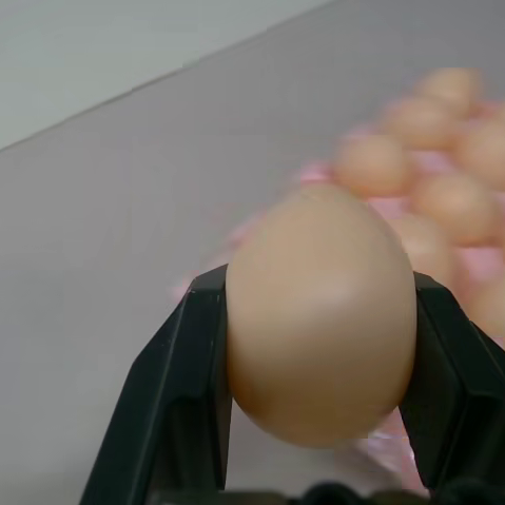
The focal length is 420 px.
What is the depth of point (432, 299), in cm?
7.6
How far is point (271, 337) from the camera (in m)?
0.069
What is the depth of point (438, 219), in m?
0.176
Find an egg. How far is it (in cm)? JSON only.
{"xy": [322, 299], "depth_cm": 6.7}
